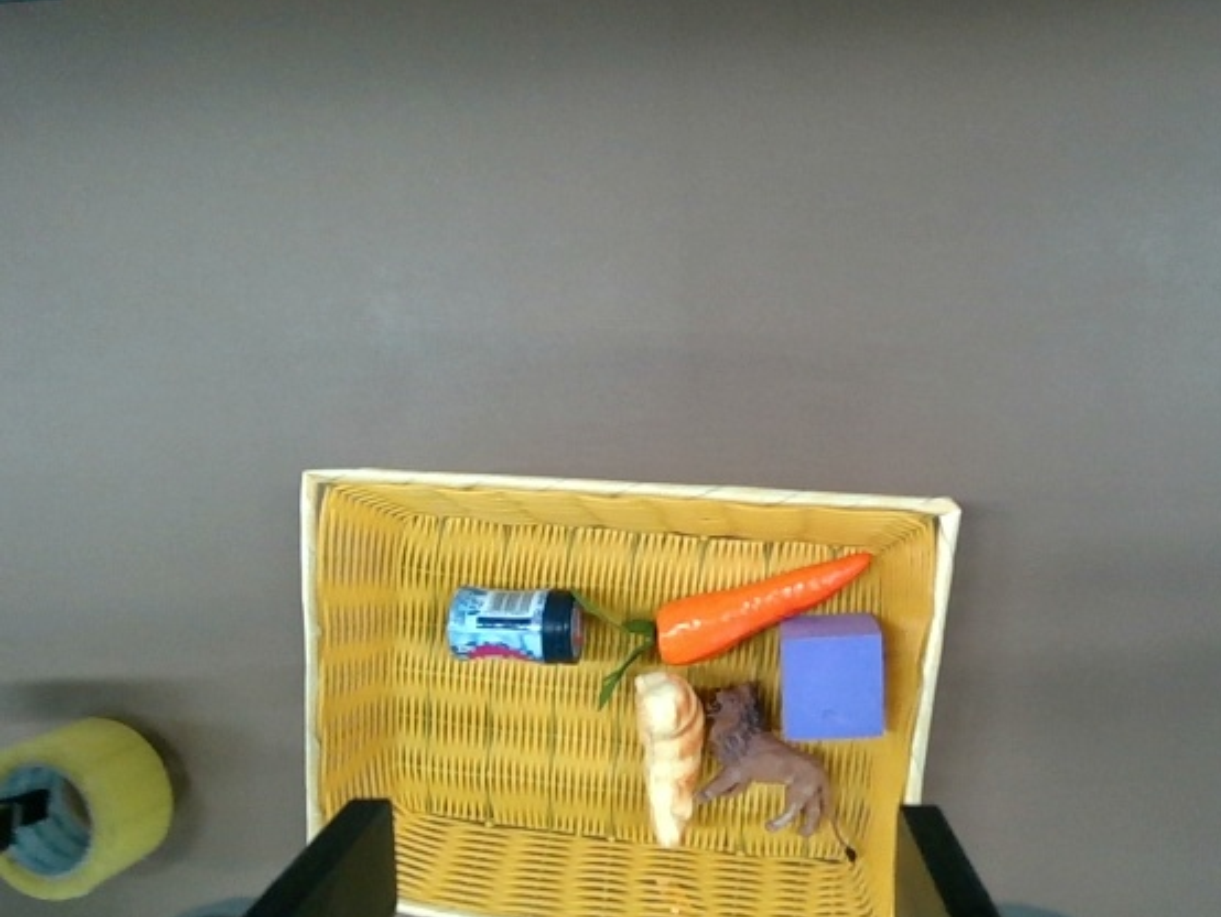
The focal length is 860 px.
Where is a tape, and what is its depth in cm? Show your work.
Position in the image: (89, 799)
Edge pixels: (87, 719), (87, 893)
Span in the image = 893 - 719 = 174 px
True span ≈ 11.7 cm
Depth = focal length · true span / span in the image = 860 · 11.7 / 174 = 57.8 cm
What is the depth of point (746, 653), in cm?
55.8
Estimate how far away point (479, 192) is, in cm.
55.1
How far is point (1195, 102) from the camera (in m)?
0.502
